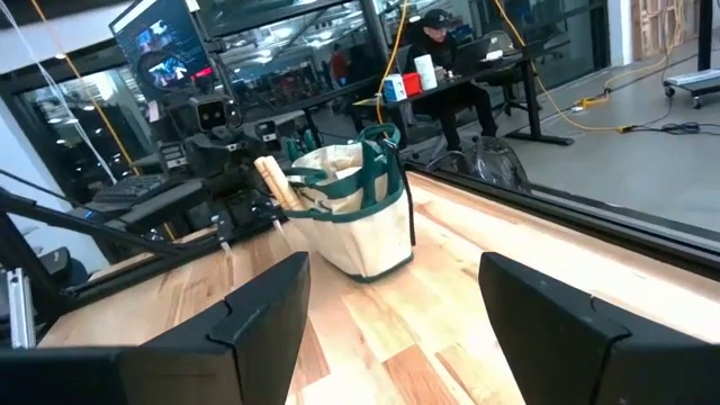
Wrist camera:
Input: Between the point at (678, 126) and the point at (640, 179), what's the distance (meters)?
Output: 0.88m
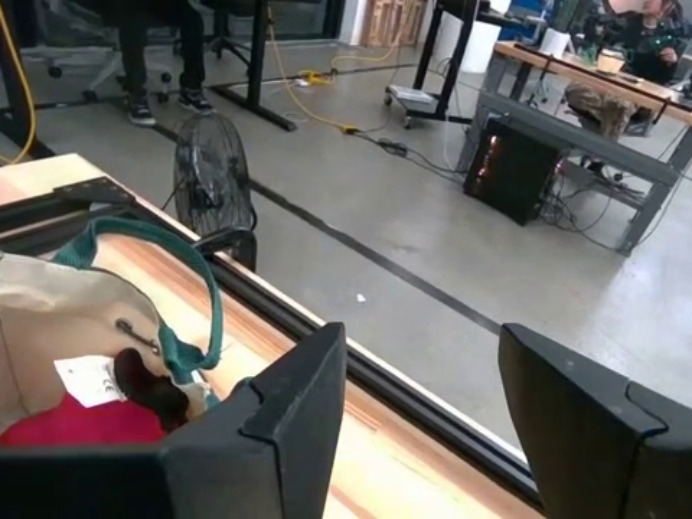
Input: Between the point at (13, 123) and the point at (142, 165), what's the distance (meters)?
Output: 0.61m
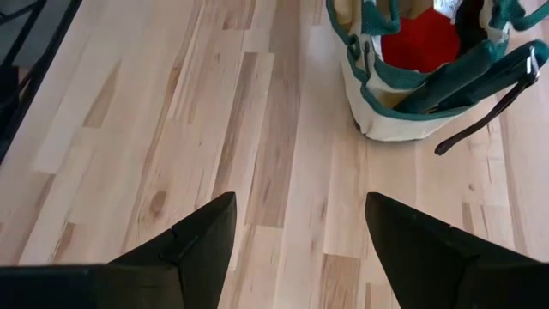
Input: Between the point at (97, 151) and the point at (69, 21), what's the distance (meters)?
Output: 0.27m
